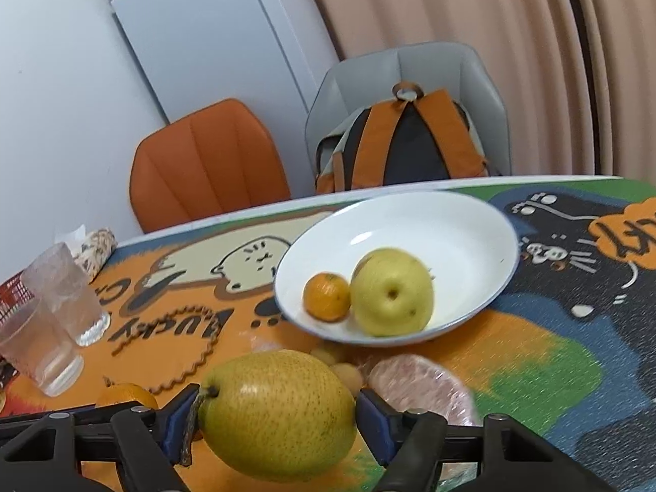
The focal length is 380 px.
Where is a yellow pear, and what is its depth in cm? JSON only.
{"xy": [274, 413], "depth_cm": 12.0}
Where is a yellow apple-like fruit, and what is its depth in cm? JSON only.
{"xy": [392, 284], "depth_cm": 22.5}
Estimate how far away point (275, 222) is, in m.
0.521
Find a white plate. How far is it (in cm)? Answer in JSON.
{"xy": [465, 241], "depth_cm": 30.5}
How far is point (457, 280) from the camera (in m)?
0.286
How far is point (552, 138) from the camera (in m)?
1.108
